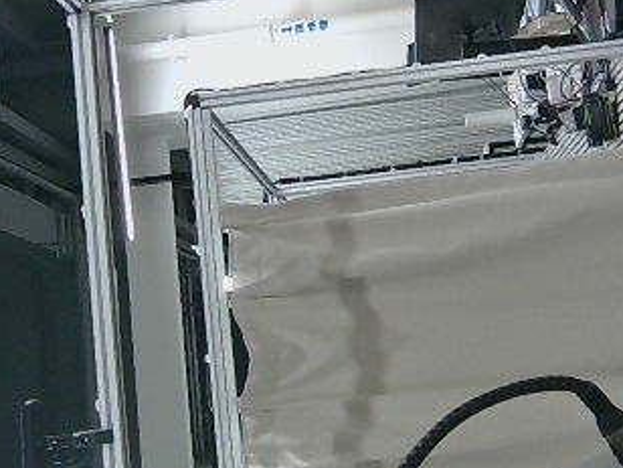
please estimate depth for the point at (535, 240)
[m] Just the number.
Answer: 1.89
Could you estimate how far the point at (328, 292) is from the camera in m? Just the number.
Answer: 1.94
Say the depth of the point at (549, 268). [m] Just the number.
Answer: 1.88
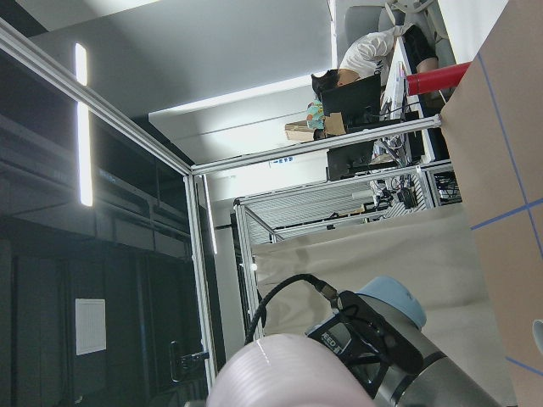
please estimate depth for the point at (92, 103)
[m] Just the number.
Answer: 0.86
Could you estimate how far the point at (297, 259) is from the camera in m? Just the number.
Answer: 1.92
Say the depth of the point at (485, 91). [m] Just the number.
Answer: 0.98
